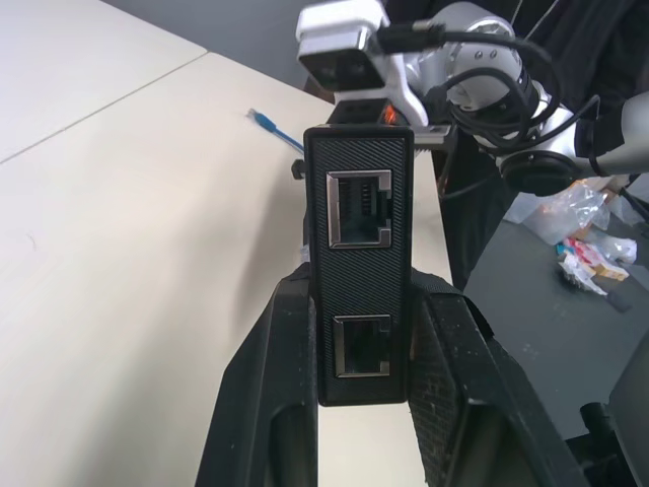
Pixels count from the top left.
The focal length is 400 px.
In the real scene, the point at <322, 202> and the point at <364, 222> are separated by 0.9 cm, point to point.
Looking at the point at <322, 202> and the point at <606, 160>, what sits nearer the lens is the point at <322, 202>.
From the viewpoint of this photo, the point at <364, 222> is 8.1 cm away.
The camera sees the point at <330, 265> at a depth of 8.2 cm.
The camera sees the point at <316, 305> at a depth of 8.2 cm.
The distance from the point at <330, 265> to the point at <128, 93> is 45.4 cm.
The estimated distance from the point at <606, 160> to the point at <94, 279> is 39.6 cm.
